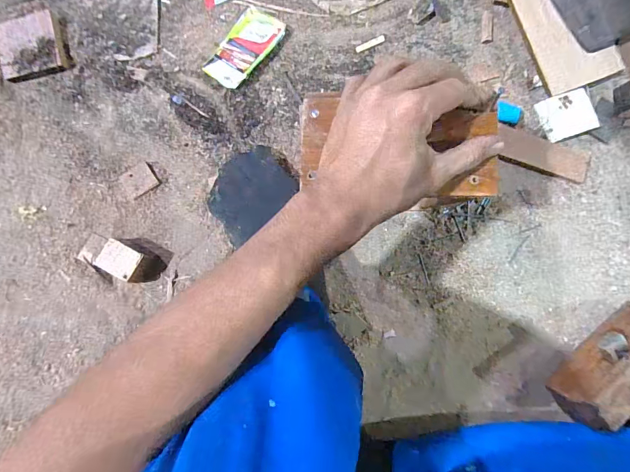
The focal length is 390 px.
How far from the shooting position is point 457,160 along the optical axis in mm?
273

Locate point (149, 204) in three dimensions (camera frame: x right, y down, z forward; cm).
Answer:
(-21.3, -4.2, 49.4)

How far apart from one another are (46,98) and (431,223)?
0.54 meters

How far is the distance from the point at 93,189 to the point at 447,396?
0.51m

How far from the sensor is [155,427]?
19.8 centimetres

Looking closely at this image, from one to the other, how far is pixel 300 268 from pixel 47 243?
0.43 metres

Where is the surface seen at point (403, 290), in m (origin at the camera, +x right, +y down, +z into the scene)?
(0.106, 0.064, 0.473)

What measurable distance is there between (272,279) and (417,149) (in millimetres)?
122

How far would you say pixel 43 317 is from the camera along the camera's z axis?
1.633 feet

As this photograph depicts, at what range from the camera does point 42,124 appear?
0.51 m

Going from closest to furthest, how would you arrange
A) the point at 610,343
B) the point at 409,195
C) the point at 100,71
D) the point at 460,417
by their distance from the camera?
the point at 409,195
the point at 610,343
the point at 460,417
the point at 100,71

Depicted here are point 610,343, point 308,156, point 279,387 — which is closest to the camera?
point 279,387

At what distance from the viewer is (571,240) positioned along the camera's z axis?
1.566 ft

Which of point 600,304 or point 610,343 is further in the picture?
point 600,304

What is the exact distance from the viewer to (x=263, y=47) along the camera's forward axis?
49.1 cm

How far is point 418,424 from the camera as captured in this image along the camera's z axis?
45.8 cm

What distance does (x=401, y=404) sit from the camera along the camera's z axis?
46.2 centimetres

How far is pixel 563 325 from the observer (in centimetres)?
46.9

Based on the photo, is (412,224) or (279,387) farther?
(412,224)

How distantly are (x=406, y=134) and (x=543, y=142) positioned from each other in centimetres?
33.7

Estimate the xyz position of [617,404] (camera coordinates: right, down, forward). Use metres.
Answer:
(0.292, 0.161, 0.393)

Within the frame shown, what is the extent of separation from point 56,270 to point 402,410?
459 mm
